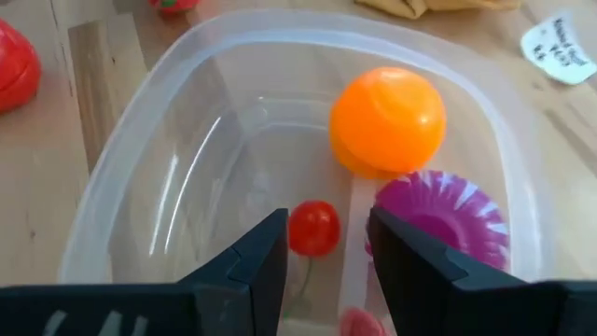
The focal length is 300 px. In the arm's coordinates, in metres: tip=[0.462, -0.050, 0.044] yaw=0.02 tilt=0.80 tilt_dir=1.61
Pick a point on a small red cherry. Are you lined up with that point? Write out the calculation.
Small red cherry: pixel (313, 229)
Where the gripper would land if it went straight down: (329, 237)
Error right in the picture ≈ -0.006 m
Error up in the picture ≈ 0.003 m
Picture right, in the arm's axes = (cos(yaw), sin(yaw)) = (cos(0.02), sin(0.02)) = (1.000, 0.020)
Picture up, in the arm's axes = (-sin(yaw), cos(yaw)) = (-0.020, 1.000)
Move = error right · picture right + error up · picture up = -0.006 · (1.000, 0.020) + 0.003 · (-0.020, 1.000) = (-0.006, 0.003) m
Goal = tip + move = (0.462, -0.050) + (-0.006, 0.003) = (0.456, -0.047) m
Length of the move = √((-0.006)² + 0.003²) = 0.007 m
Lined up (within 0.02 m)? 0.007 < 0.02, so yes
